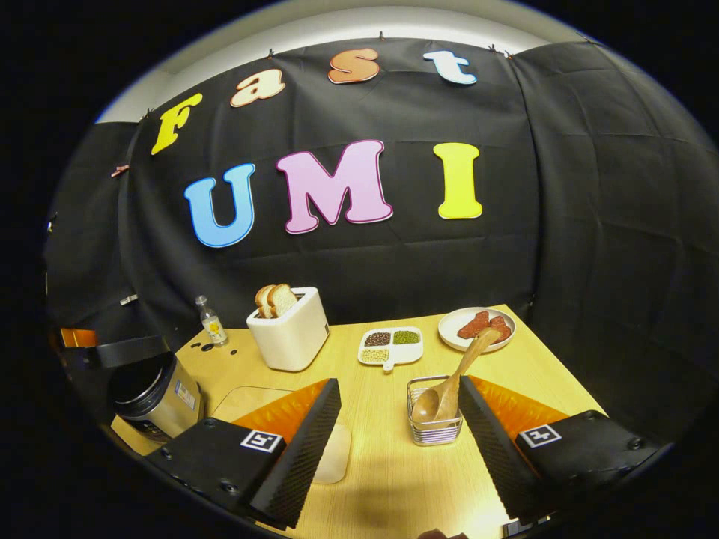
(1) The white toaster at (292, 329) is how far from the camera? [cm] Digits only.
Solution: 54.1
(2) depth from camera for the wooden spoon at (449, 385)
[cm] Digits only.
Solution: 28.6
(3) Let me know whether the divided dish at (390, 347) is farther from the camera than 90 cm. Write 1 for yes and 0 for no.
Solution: 0
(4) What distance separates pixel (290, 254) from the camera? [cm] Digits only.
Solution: 83.0
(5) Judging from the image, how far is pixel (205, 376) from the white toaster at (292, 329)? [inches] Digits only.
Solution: 14.2
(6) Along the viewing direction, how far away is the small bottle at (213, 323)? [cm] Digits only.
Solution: 69.0
